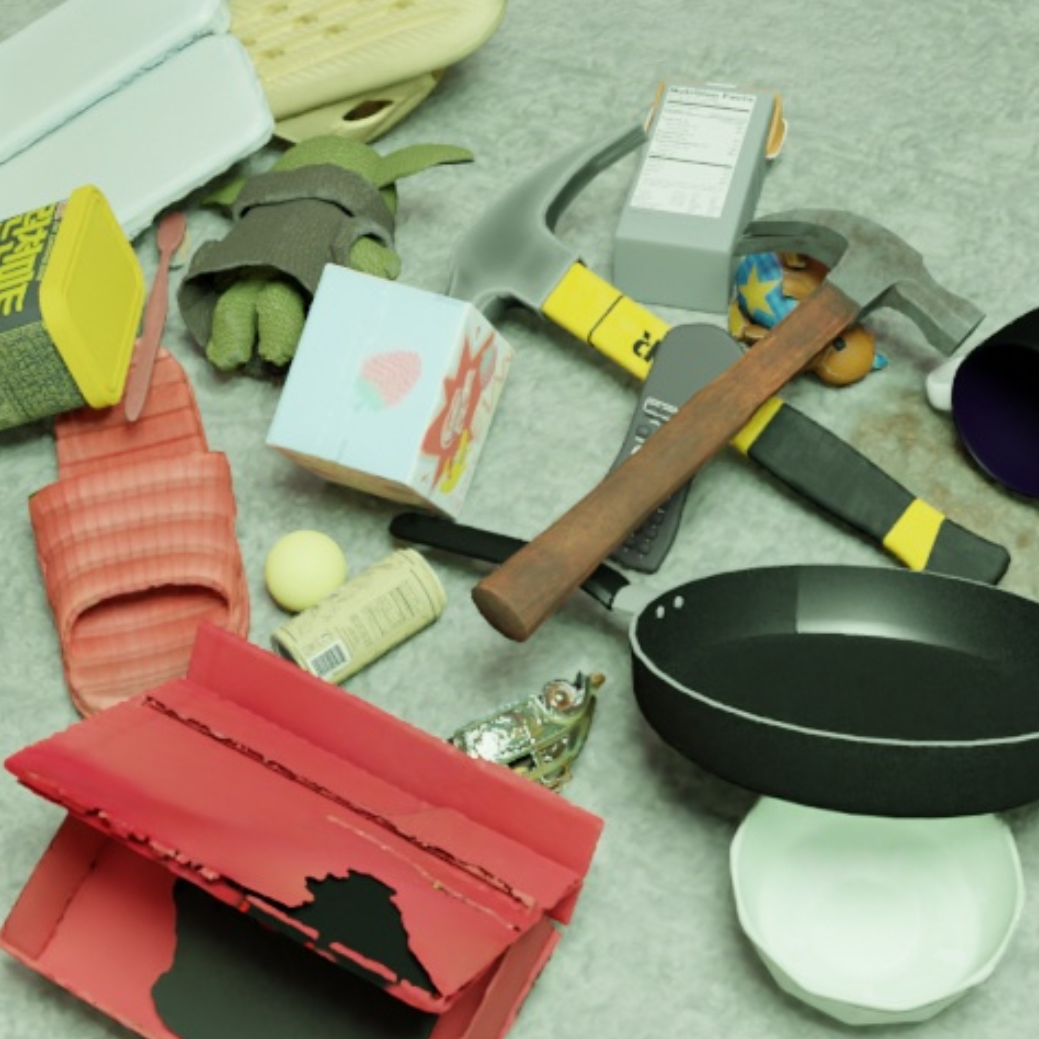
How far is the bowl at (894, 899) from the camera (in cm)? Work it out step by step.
Opposite edges: (731, 897), (1025, 897)
True size: about 12.2 cm
Size in pixels = 1025 - 731 = 294 px
Focal length: about 2010 px
Distance = focal length * true size / size in pixels = 2010 * 12.2 / 294 = 83.4 cm
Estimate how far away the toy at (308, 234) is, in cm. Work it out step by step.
Opposite edges: (206, 360), (461, 148)
True size: about 17.7 cm
Size in pixels = sqrt((461 - 206)^2 + (360 - 148)^2) = 332 px
Distance = focal length * true size / size in pixels = 2010 * 17.7 / 332 = 107.2 cm
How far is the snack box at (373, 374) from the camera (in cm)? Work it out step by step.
Opposite edges: (431, 291), (364, 493)
True size: about 10.4 cm
Size in pixels = sqrt((431 - 364)^2 + (493 - 291)^2) = 213 px
Distance = focal length * true size / size in pixels = 2010 * 10.4 / 213 = 98.1 cm
